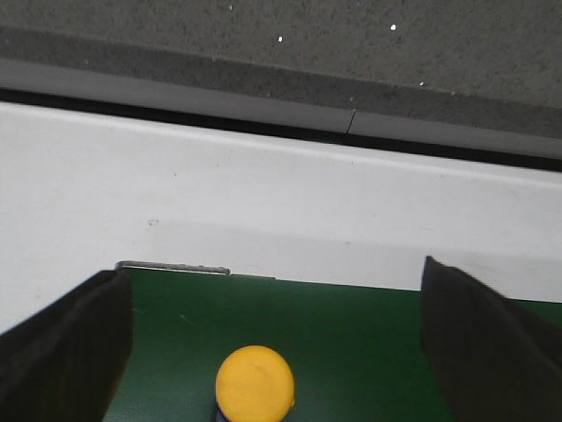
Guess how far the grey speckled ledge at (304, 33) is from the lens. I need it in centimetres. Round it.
Estimated at 43 centimetres.

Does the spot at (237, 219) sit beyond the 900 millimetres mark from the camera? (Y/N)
N

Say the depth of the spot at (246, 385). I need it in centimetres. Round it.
23 centimetres, roughly.

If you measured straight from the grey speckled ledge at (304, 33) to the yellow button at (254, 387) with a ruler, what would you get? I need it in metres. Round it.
My estimate is 0.33 metres.

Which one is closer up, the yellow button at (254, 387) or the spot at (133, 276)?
The yellow button at (254, 387).

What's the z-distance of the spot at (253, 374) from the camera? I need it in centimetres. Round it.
23 centimetres, roughly.

